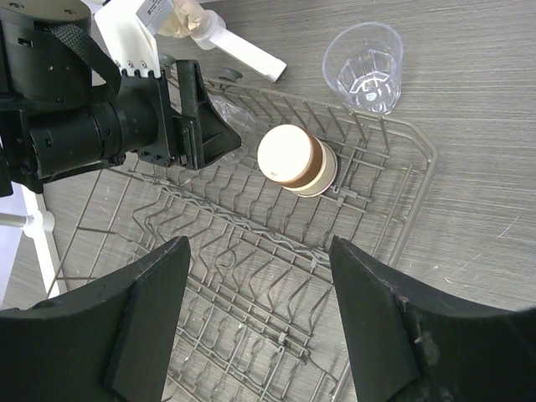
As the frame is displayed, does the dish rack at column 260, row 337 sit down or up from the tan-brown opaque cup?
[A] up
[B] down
B
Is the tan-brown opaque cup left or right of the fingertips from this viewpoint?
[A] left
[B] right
B
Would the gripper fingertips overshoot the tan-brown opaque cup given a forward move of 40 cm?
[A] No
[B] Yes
B
